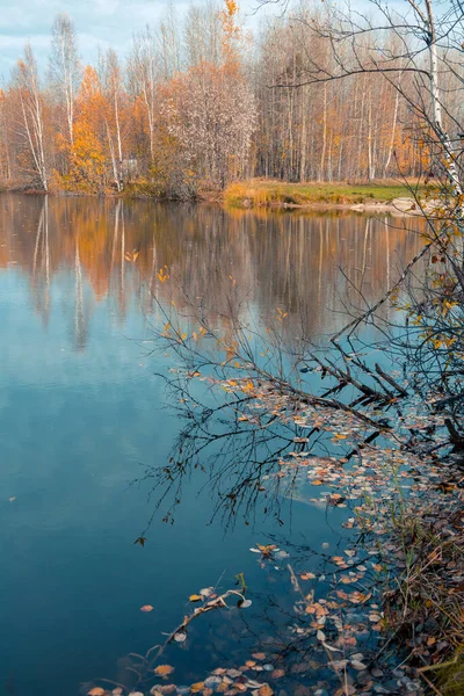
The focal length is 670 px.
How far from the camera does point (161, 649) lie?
3568 millimetres

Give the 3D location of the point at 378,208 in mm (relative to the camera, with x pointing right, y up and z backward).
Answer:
(7026, 6693, -31844)

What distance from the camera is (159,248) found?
17.9m

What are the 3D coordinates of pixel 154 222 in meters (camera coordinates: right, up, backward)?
(-2.94, 4.80, -25.34)

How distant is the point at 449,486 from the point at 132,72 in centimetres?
4968

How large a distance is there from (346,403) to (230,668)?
409cm

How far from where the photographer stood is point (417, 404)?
7027 mm

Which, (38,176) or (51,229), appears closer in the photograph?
(51,229)

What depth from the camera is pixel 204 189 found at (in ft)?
121

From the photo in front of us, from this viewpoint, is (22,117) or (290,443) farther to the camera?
(22,117)

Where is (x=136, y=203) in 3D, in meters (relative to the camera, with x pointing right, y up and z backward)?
(-5.25, 7.92, -36.47)

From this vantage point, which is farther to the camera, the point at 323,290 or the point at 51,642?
the point at 323,290

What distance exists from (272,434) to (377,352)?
10.1 ft

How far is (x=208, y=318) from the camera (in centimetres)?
1018

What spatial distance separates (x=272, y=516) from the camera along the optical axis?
16.4 ft

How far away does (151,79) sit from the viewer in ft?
134

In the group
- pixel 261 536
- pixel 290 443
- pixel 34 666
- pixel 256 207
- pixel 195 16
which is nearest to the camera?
pixel 34 666

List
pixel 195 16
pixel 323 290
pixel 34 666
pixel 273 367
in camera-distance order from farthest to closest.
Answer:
pixel 195 16 > pixel 323 290 > pixel 273 367 > pixel 34 666

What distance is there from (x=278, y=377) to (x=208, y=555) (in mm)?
3174

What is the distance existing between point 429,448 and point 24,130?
46.7 metres

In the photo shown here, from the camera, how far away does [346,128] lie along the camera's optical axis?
155 feet

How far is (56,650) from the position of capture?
3604 millimetres

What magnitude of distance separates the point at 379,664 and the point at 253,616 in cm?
79
